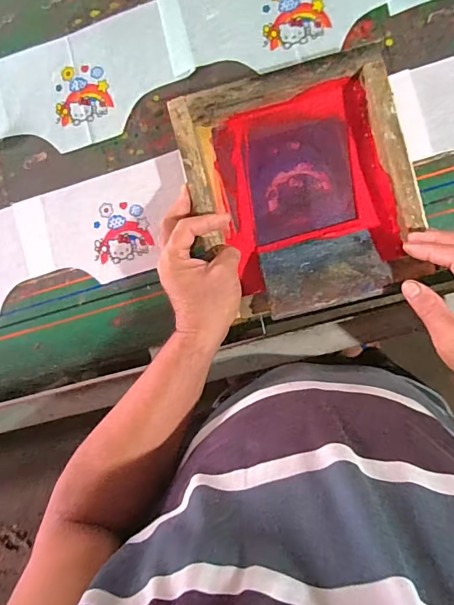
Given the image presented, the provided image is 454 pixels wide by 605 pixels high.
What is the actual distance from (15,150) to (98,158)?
0.117 metres

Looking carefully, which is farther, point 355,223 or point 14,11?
point 14,11

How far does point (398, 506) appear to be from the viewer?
0.283 metres

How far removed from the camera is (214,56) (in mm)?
534

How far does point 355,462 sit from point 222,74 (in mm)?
474

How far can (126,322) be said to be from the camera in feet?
1.827

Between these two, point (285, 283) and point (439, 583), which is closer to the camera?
point (439, 583)

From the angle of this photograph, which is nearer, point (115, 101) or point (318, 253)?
point (318, 253)

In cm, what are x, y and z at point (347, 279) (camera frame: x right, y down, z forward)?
(12.4, -2.4, 44.0)

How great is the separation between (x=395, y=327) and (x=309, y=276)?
0.123 meters

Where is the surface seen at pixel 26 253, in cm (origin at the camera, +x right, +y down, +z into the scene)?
(-27.0, -6.7, 57.3)

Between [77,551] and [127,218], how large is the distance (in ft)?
1.223

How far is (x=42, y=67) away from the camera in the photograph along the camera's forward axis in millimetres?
571

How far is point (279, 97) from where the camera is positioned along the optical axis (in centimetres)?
46.9

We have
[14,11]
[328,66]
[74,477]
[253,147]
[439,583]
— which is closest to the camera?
[439,583]

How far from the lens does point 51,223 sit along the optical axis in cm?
56.2

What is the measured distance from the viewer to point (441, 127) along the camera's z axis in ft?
1.605

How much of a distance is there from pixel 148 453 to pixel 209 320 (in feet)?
0.480

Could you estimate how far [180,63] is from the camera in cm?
54.0

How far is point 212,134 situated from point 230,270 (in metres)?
0.185

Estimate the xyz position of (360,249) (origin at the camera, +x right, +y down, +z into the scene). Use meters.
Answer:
(0.144, -0.058, 0.460)

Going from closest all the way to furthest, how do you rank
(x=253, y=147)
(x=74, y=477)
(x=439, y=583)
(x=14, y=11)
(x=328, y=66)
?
(x=439, y=583) < (x=74, y=477) < (x=328, y=66) < (x=253, y=147) < (x=14, y=11)

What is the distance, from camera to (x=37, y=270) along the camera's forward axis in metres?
0.571
